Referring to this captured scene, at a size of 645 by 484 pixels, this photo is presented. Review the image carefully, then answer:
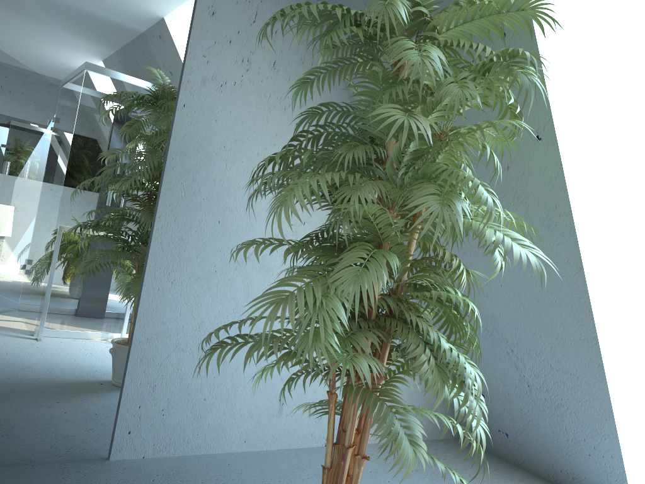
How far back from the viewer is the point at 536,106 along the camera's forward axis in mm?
2068

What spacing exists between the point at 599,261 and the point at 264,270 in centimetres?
148

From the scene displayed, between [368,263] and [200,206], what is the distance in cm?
124

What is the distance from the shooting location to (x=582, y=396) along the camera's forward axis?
2.59 metres

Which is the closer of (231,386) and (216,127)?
(216,127)

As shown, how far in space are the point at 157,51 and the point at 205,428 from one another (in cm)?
169

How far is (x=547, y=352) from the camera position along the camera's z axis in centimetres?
264

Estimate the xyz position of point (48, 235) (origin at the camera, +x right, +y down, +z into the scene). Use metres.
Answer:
(-1.06, -0.03, 2.16)

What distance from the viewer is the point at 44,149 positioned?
2.13m

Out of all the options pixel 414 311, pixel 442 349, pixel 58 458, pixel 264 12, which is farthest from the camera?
pixel 264 12

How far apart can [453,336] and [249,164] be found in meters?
1.52

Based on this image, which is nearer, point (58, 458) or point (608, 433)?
point (58, 458)

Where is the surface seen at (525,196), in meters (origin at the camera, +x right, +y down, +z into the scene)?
(0.84, -0.19, 2.31)

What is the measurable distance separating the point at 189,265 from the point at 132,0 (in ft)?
3.66

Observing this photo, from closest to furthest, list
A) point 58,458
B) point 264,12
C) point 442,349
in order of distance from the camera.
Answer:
1. point 442,349
2. point 58,458
3. point 264,12

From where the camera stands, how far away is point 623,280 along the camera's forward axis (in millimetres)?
2434

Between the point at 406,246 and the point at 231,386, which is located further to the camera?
the point at 231,386

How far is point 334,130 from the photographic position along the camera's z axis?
5.86 ft

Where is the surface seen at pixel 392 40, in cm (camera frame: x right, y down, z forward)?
(19, -56, 154)

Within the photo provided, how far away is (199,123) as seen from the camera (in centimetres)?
244

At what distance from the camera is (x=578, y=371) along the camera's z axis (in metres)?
2.54

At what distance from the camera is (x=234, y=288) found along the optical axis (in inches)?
103

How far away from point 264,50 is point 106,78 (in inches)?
28.7
